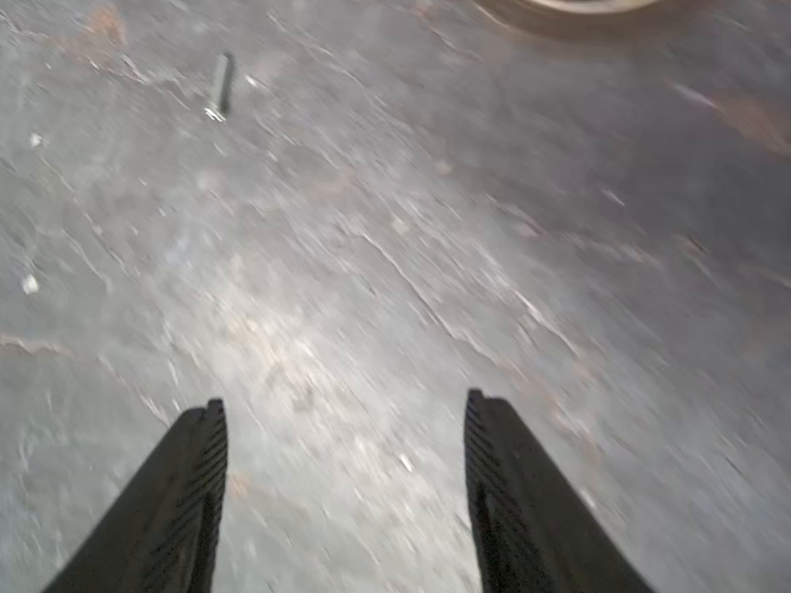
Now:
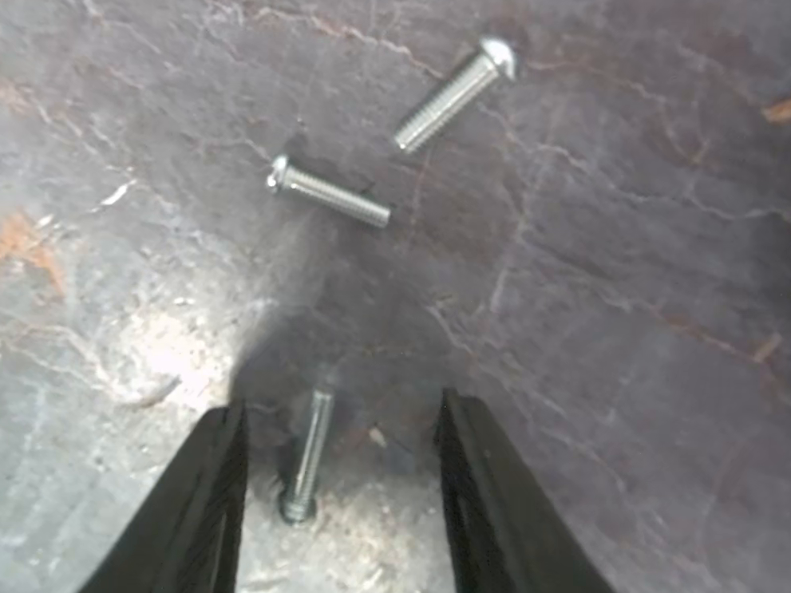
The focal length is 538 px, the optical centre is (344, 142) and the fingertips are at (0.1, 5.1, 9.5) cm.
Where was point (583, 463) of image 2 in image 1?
[344, 78]
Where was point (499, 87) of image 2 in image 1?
out of view
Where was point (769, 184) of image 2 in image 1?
out of view
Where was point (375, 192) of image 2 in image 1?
out of view
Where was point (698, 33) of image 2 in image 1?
out of view
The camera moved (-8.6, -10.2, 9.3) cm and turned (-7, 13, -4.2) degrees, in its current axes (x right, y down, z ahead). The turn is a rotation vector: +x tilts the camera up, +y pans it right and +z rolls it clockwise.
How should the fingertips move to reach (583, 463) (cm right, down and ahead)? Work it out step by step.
In image 1: (344, 78)
Lens distortion: small
Without the rotation = (344, 78) rotated by (7, -13, 4.2) degrees = (226, 3)
Shift in y = 3 - 463 = -460 px
Pixels from centre = 3 - 142 = -139 px
Depth = (focal length · move down - pixels from centre · move ahead) / shift = (538 · (-10.2) - (-139) · 9.3) / (-460) = (-5487.6 - (-1292.7)) / (-460) = -4194.9 / (-460) = 9.1 cm
Right of the camera ≈ 4.1 cm
Down from the camera ≈ 5.1 cm
Offset = (right, down, depth) - fingertips = (4.1, 5.1, 9.1) - (0.1, 5.1, 9.5) = (4.0, 0.0, -0.4) cm
Between the fingers? maybe
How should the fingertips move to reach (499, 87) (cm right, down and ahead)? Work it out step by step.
In image 1: out of view, so can't triangulate
Estimated depth ≈ 9.4 cm
Right of the camera = (x - centre x) · depth / focal length = (499 - 344) · 9.4 / 538 = 2.7 cm
Down from the camera = (y - centre y) · depth / focal length = (87 - 142) · 9.4 / 538 = -1.0 cm
Offset = (right, down, depth) - fingertips = (2.7, -1.0, 9.4) - (0.1, 5.1, 9.5) = (2.6, -6.1, -0.1) cm
Between the fingers? no
